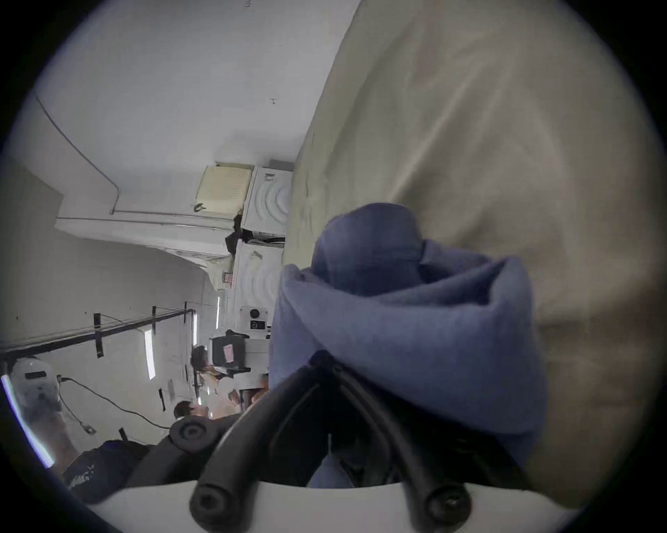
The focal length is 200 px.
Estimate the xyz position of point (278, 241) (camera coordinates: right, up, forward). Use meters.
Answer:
(-0.412, 0.190, 1.439)

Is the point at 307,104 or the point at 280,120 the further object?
the point at 280,120

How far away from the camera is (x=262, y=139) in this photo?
4.000 feet

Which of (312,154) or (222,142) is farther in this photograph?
(222,142)

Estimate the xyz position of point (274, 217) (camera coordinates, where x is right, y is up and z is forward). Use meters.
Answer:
(-0.432, 0.363, 1.375)

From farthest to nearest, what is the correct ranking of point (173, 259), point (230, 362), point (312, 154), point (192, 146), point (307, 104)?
point (173, 259) → point (192, 146) → point (307, 104) → point (312, 154) → point (230, 362)

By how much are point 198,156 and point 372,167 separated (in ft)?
6.464

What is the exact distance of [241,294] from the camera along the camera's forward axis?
125.6 cm

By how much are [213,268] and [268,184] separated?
2.615 feet

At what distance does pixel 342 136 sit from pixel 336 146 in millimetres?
18

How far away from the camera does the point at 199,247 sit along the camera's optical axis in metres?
2.102

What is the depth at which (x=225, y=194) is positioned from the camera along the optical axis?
1415 millimetres

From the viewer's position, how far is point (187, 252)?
8.931 ft

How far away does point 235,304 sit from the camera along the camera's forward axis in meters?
1.238

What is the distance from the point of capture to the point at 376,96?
118mm

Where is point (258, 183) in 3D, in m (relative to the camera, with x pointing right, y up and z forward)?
(-0.579, 0.652, 1.375)

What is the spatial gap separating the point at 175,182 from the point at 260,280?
1.740 m

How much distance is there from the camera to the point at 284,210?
55.17 inches

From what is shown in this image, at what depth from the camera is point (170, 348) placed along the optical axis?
3.557 m

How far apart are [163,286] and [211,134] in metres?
4.616

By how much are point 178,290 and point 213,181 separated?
13.618 ft

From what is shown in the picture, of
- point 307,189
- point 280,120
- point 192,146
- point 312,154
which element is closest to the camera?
point 307,189
